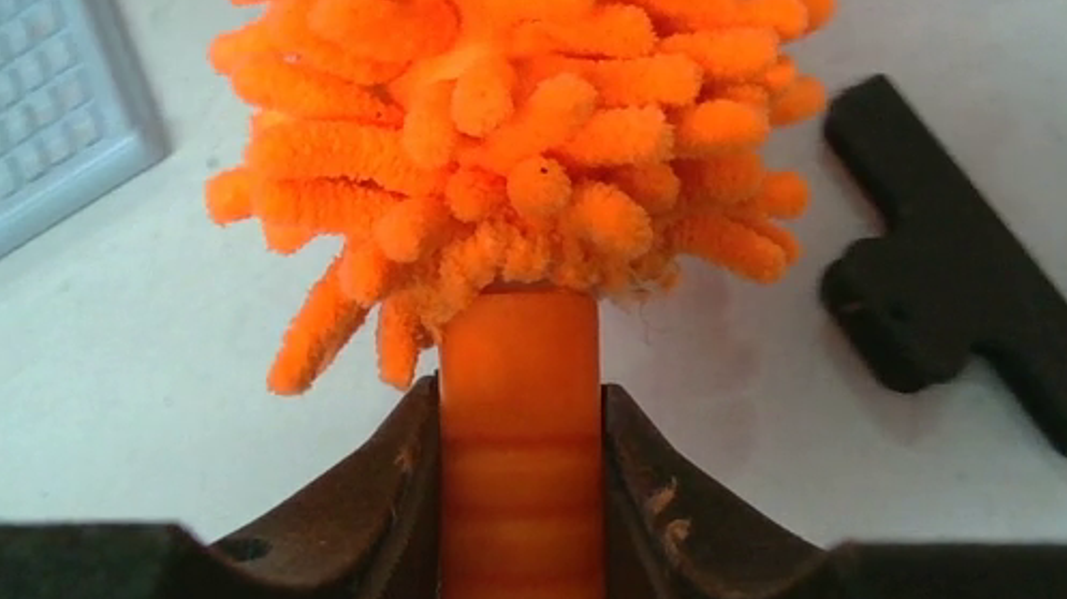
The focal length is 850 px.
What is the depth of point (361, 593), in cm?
6.6
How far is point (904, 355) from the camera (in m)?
0.185
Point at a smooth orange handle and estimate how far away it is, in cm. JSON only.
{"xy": [524, 597], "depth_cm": 11.6}
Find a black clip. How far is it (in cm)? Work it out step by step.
Pixel: (930, 293)
Edges: (867, 361), (1016, 241)
Span in pixels = √((1016 - 867)² + (361 - 241)²) = 191 px
Physical span ≈ 4.3 cm
Depth = focal length · physical span / span in pixels = 850 · 4.3 / 191 = 19.1 cm
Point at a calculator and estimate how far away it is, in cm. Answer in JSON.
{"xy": [5, 114], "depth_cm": 25.6}
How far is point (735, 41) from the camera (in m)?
0.117
